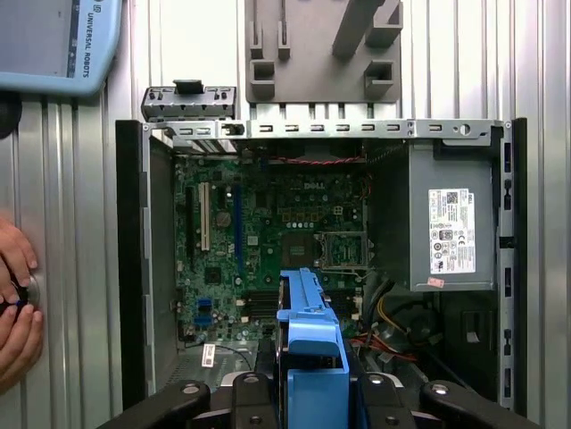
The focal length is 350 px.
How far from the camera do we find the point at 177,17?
472 mm

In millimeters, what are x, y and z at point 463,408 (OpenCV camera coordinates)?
(49, 52, 97)

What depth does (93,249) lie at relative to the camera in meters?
0.47

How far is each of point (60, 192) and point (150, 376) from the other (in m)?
0.30

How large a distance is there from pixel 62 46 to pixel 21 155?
6.06 inches

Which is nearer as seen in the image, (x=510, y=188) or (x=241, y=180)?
(x=510, y=188)

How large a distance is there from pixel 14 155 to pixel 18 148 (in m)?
0.01

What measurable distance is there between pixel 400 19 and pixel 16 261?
1.852ft

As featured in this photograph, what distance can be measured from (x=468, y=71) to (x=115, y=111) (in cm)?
48.7

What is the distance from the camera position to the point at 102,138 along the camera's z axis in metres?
0.47

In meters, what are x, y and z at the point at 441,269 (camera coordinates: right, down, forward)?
(0.143, 0.046, 0.324)

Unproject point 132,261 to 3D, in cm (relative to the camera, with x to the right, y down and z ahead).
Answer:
(-13.2, 3.6, 30.2)

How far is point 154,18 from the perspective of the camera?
18.54 inches

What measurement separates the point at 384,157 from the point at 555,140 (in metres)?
0.29

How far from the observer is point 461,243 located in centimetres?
32.3

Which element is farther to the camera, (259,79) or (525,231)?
(259,79)

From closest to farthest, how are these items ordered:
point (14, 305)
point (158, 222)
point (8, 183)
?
point (158, 222) < point (14, 305) < point (8, 183)

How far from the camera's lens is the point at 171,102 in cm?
33.9

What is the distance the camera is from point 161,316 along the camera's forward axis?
1.338 ft

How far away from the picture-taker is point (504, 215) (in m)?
0.32

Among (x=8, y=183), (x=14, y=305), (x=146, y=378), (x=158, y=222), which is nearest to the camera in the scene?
(x=146, y=378)

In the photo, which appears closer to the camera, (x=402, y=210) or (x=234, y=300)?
(x=402, y=210)

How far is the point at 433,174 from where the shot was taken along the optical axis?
0.32 m
